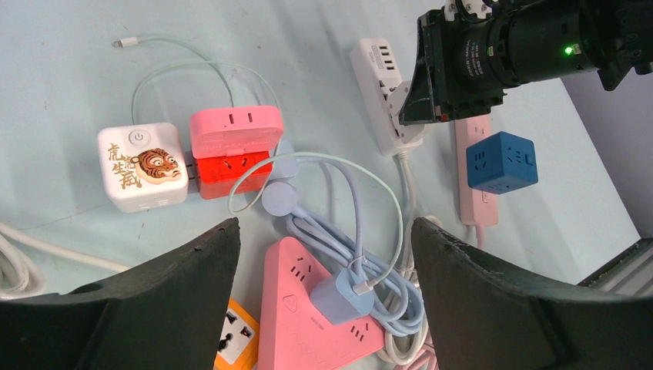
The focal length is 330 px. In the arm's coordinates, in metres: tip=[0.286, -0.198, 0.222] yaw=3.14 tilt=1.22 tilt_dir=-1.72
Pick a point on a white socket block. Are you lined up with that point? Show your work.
White socket block: at (139, 149)
Where the gripper would land if it went straight down: (252, 266)
Error right in the image ≈ -0.103 m
Error up in the image ≈ 0.076 m
Image right, in the arm's axes = (cos(yaw), sin(yaw)) = (cos(3.14), sin(3.14)) = (-1.000, 0.002)
Image up, in the arm's axes = (-sin(yaw), cos(yaw)) = (-0.002, -1.000)
Move = error right × image right + error up × image up = -0.103 × (-1.000, 0.002) + 0.076 × (-0.002, -1.000) = (0.103, -0.076) m
New position = tip + move = (0.286, -0.198) + (0.103, -0.076) = (0.389, -0.274) m
Distance to move = √(0.103² + (-0.076)²) = 0.128 m
Lined up (within 0.02 m)? 0.128 ≥ 0.02, so no
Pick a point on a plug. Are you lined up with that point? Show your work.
Plug: at (343, 306)
Where the gripper would land if it went straight down: (252, 266)
Error right in the image ≈ 0.072 m
Error up in the image ≈ -0.038 m
Image right, in the arm's axes = (cos(yaw), sin(yaw)) = (cos(3.14), sin(3.14)) = (-1.000, 0.002)
Image up, in the arm's axes = (-sin(yaw), cos(yaw)) = (-0.002, -1.000)
Move = error right × image right + error up × image up = 0.072 × (-1.000, 0.002) + (-0.038) × (-0.002, -1.000) = (-0.072, 0.038) m
New position = tip + move = (0.286, -0.198) + (-0.072, 0.038) = (0.214, -0.160) m
Distance to move = √((-0.072)² + 0.038²) = 0.081 m
Lined up (within 0.02 m)? 0.081 ≥ 0.02, so no
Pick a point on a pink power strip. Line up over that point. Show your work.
Pink power strip: at (305, 344)
Where the gripper would land if it went straight down: (252, 266)
Error right in the image ≈ 0.043 m
Error up in the image ≈ -0.070 m
Image right, in the arm's axes = (cos(yaw), sin(yaw)) = (cos(3.14), sin(3.14)) = (-1.000, 0.002)
Image up, in the arm's axes = (-sin(yaw), cos(yaw)) = (-0.002, -1.000)
Move = error right × image right + error up × image up = 0.043 × (-1.000, 0.002) + (-0.070) × (-0.002, -1.000) = (-0.043, 0.070) m
New position = tip + move = (0.286, -0.198) + (-0.043, 0.070) = (0.243, -0.128) m
Distance to move = √((-0.043)² + 0.070²) = 0.082 m
Lined up to begin with (within 0.02 m)? 0.082 ≥ 0.02, so no
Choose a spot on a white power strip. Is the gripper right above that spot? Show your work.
White power strip: at (384, 88)
Where the gripper would land if it went straight down: (252, 266)
Error right in the image ≈ 0.151 m
Error up in the image ≈ 0.227 m
Image right, in the arm's axes = (cos(yaw), sin(yaw)) = (cos(3.14), sin(3.14)) = (-1.000, 0.002)
Image up, in the arm's axes = (-sin(yaw), cos(yaw)) = (-0.002, -1.000)
Move = error right × image right + error up × image up = 0.151 × (-1.000, 0.002) + 0.227 × (-0.002, -1.000) = (-0.151, -0.227) m
New position = tip + move = (0.286, -0.198) + (-0.151, -0.227) = (0.135, -0.425) m
Distance to move = √((-0.151)² + (-0.227)²) = 0.273 m
Lined up (within 0.02 m)? 0.273 ≥ 0.02, so no
